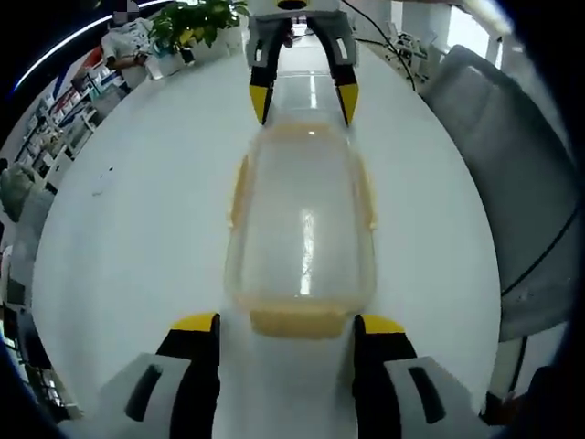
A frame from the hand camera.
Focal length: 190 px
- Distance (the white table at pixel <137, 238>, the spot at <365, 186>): 24.6 centimetres
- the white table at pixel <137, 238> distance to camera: 16.8 centimetres
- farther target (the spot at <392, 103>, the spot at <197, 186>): The spot at <392, 103>
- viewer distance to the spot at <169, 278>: 14.6 centimetres
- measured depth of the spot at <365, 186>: 16.7 centimetres
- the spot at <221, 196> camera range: 17.7 centimetres
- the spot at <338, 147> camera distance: 19.0 centimetres
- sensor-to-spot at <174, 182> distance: 19.5 centimetres
